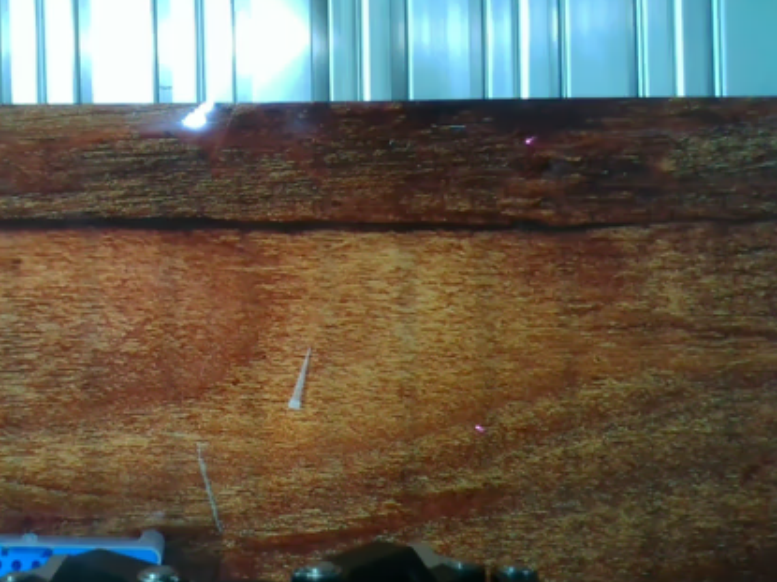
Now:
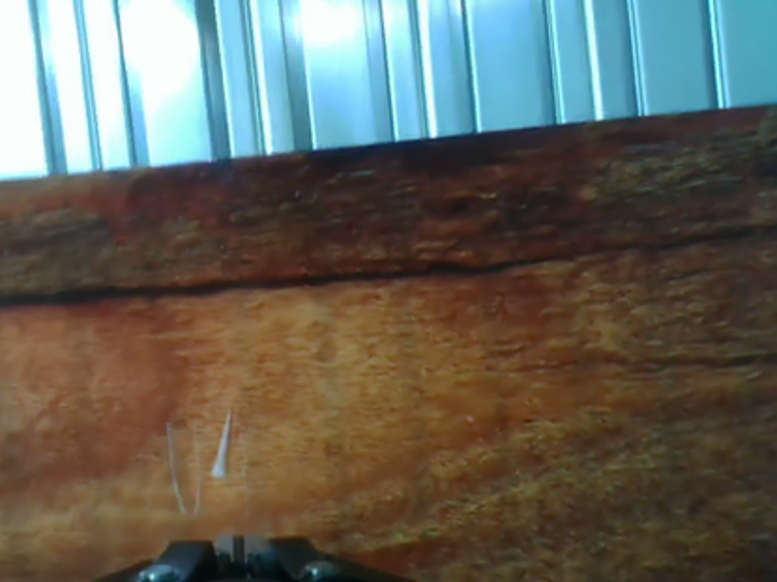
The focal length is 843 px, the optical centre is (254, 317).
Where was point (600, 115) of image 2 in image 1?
[681, 91]
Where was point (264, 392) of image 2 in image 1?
[344, 331]
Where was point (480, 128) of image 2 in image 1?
[568, 94]
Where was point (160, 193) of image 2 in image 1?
[259, 130]
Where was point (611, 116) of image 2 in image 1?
[692, 94]
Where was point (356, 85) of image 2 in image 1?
[456, 45]
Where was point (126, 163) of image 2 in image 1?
[229, 99]
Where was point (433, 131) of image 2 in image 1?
[524, 93]
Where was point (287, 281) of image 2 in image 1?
[374, 226]
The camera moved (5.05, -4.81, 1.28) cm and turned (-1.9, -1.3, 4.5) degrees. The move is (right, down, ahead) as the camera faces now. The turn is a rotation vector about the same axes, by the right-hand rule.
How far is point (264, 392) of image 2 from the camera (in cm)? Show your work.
Match in image 1: (344, 331)
Lens distortion: small
Without the rotation = (344, 331) rotated by (1.9, 1.3, -4.5) degrees = (363, 295)
Disparity in x = 363 − 264 = 99 px
Pixels from centre = 363 − 254 = 109 px
Depth = (focal length × move right − pixels from centre × move ahead) / disparity = (843 × 5.05 − 109 × 1.28) / 99 = (4257.15 − 139.52) / 99 = 4117.63 / 99 = 41.6 cm
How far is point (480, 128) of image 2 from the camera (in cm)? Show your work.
Match in image 1: (568, 94)
Lens distortion: small
Without the rotation = (568, 94) rotated by (1.9, 1.3, -4.5) degrees = (573, 37)
Disparity in x = 573 − 480 = 93 px
Pixels from centre = 573 − 254 = 319 px
Depth = (focal length × move right − pixels from centre × move ahead) / disparity = (843 × 5.05 − 319 × 1.28) / 93 = (4257.15 − 408.32) / 93 = 3848.83 / 93 = 41.4 cm
